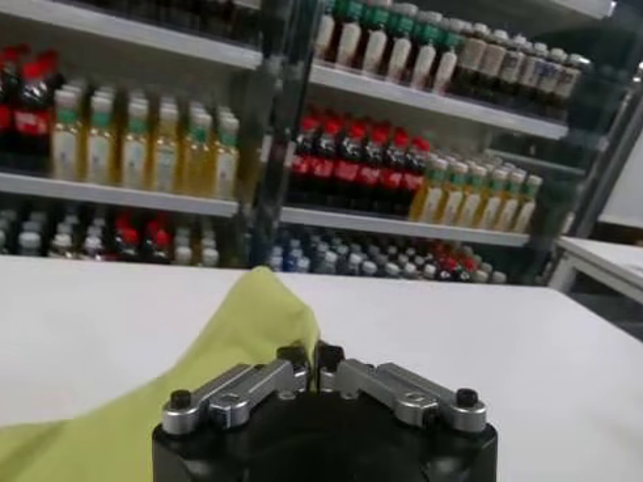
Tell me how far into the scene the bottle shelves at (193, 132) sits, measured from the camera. About 101.6 cm.
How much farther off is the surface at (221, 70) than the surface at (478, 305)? About 52.8 cm.
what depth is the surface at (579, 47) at About 142.9 cm.
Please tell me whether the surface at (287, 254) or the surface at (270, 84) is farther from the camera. The surface at (287, 254).
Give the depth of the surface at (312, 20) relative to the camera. About 89.2 cm.
